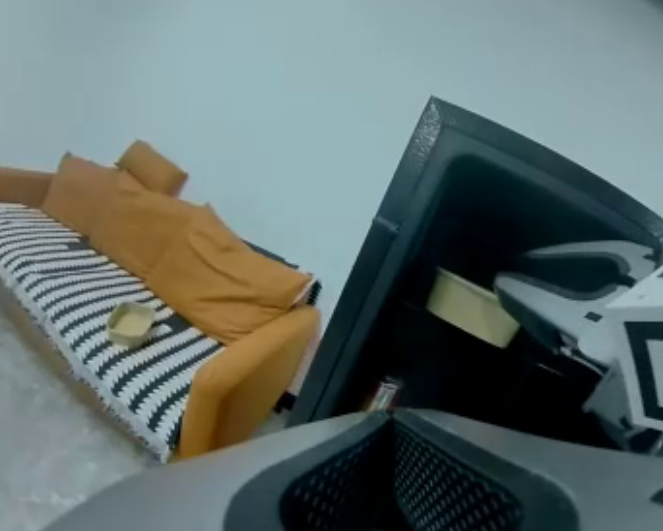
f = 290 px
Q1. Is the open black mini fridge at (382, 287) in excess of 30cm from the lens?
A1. No.

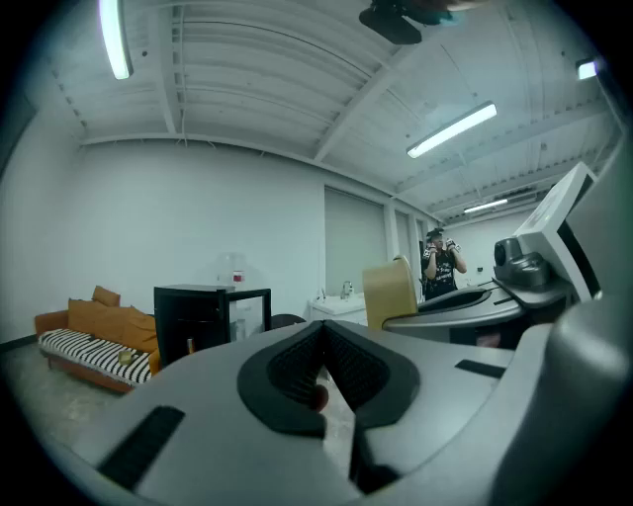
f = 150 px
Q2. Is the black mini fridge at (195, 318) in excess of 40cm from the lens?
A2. Yes.

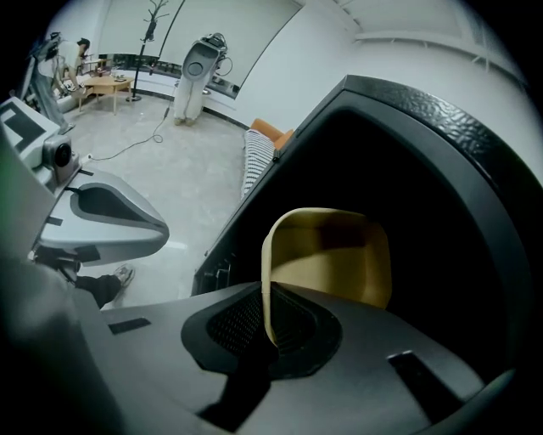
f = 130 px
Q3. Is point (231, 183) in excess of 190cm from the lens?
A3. No.

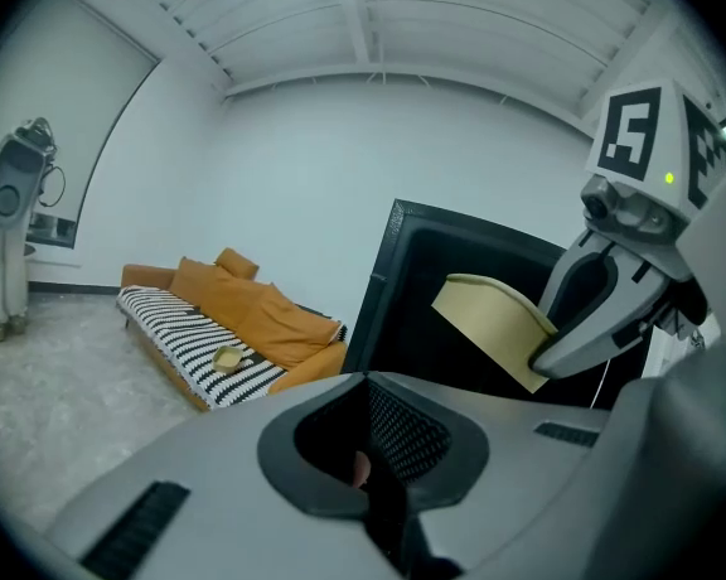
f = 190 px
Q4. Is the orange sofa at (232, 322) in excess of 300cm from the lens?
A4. No.

